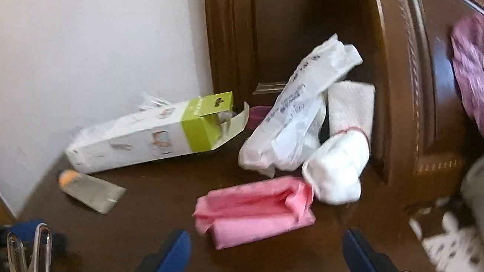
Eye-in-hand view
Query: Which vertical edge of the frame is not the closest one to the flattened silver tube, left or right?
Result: Right.
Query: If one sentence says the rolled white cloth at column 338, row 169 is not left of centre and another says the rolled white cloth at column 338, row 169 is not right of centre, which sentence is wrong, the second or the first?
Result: The second.
